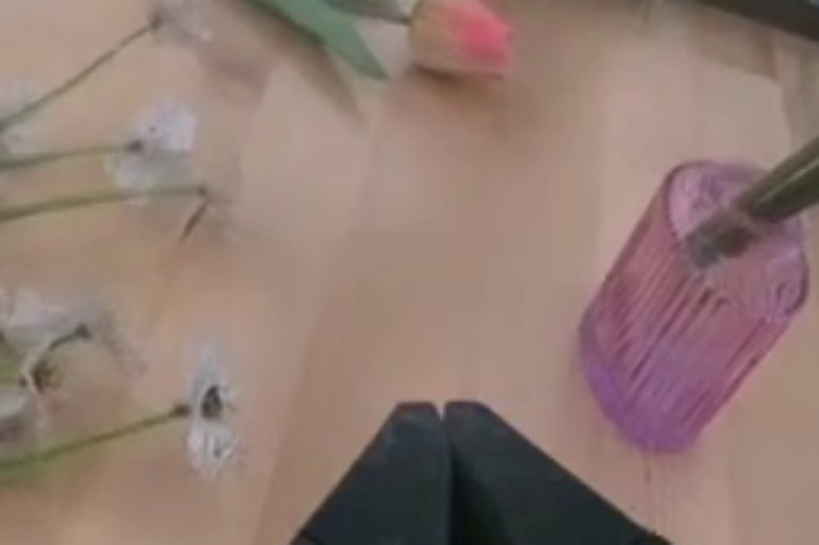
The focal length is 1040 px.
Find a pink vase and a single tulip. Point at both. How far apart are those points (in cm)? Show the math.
Pink vase: pixel (689, 310), depth: about 28.7 cm
Single tulip: pixel (454, 30), depth: about 43.1 cm
Difference across the image: about 12.4 cm
Depth difference = 43.1 - 28.7 = 14.4 cm
Straight-line distance = sqrt(difference across the image^2 + depth difference^2) = sqrt(12.4^2 + 14.4^2) = 19.0 cm
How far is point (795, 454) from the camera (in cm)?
34.5
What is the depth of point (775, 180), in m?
0.27
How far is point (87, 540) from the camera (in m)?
0.26
